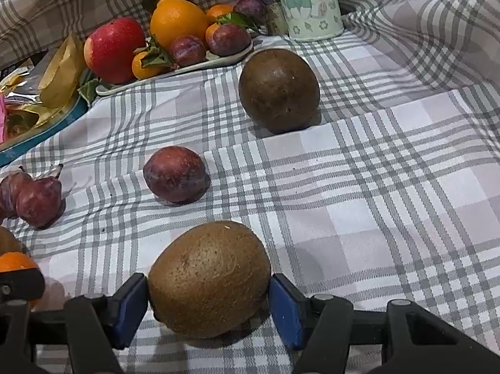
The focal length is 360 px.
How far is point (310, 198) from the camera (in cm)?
21.5
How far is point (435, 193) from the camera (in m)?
0.183
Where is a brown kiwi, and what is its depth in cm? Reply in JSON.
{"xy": [210, 278], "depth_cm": 12.7}
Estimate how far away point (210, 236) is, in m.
0.137
